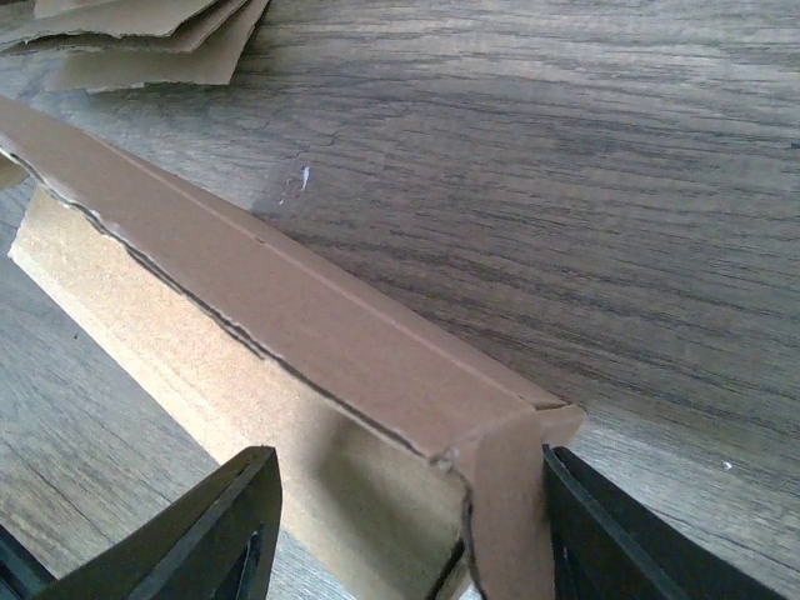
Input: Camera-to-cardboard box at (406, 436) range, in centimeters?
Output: ~7.1 cm
